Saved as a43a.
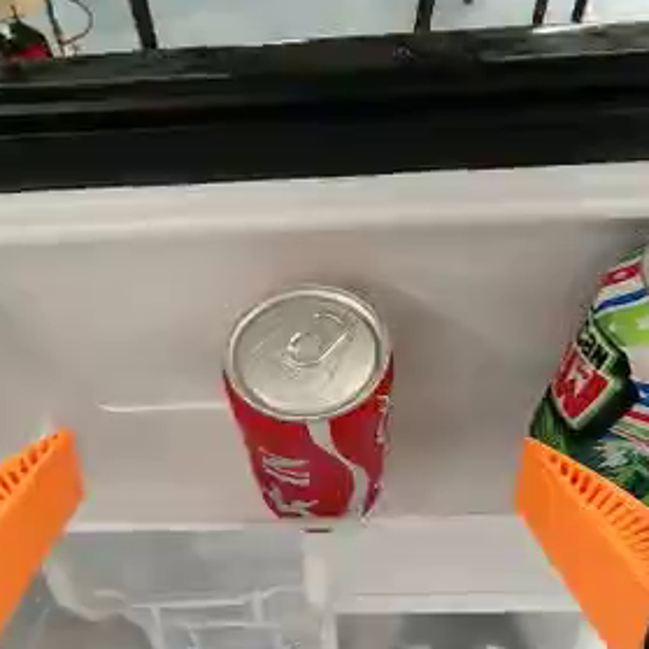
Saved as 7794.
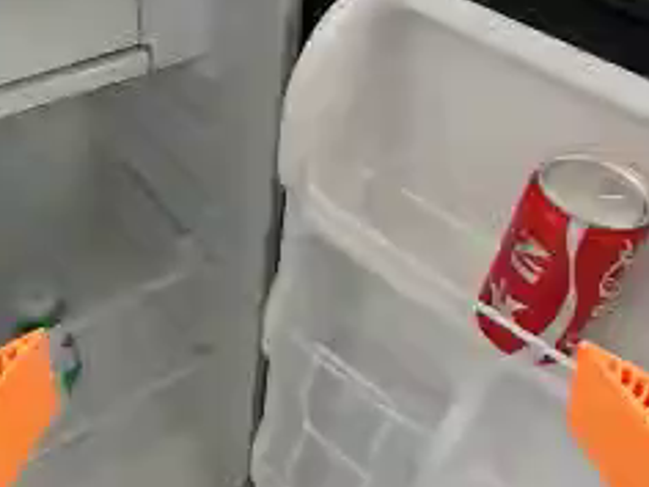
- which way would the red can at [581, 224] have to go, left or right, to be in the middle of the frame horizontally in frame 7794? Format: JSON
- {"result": "left"}
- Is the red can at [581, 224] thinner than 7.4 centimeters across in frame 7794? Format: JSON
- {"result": true}
